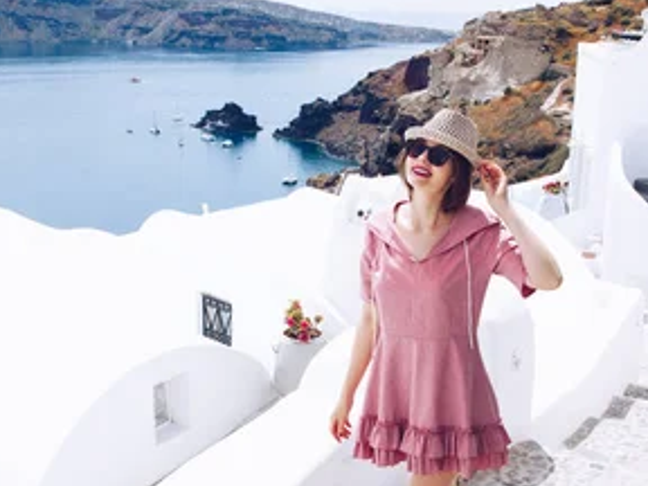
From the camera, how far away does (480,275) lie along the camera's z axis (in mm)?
2941

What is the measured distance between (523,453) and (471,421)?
2.47 metres

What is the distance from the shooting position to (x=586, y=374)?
6.55m

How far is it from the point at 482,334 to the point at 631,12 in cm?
4598

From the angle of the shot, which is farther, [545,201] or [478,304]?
[545,201]

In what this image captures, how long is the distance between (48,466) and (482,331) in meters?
4.54

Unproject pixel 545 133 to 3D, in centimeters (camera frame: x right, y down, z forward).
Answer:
(936, -457, 4042)

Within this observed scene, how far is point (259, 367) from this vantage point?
432 inches

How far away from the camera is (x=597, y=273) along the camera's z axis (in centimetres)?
1842

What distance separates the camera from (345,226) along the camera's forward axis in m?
10.5

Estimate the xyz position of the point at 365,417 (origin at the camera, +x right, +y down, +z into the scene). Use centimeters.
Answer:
(14, 59, 312)

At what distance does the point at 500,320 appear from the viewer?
17.2 feet

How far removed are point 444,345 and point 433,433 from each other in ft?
0.93

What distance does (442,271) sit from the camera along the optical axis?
2.89 meters

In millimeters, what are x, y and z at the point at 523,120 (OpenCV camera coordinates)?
(8784, -5372, 42236)

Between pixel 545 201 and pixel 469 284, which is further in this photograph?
pixel 545 201

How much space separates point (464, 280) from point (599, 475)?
2.75 m

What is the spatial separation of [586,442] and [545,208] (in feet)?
65.5

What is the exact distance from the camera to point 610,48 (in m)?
21.4

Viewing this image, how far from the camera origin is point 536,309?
36.4 ft
